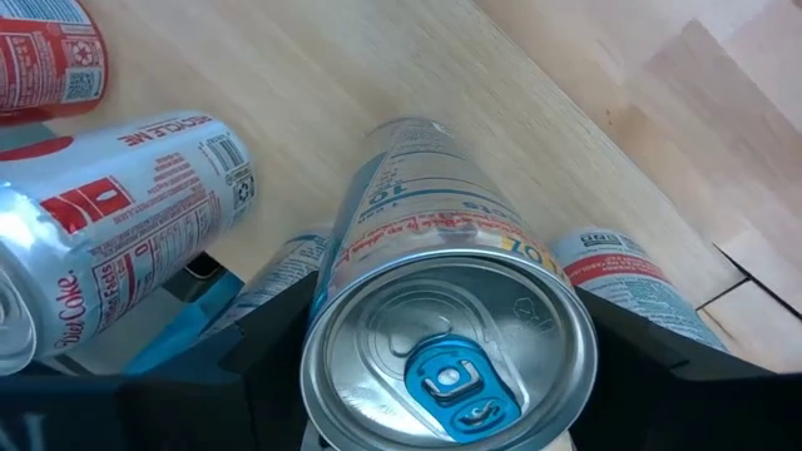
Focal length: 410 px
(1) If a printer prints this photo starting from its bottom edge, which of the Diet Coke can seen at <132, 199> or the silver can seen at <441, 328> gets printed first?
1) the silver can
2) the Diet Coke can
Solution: 1) the silver can
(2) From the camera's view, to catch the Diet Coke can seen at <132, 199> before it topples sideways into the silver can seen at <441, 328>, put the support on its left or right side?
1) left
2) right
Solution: 2) right
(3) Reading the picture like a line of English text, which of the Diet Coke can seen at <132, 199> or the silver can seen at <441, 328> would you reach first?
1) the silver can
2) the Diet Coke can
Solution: 2) the Diet Coke can
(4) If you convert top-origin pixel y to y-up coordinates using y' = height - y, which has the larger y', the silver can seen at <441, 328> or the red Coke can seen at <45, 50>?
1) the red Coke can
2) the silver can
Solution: 1) the red Coke can
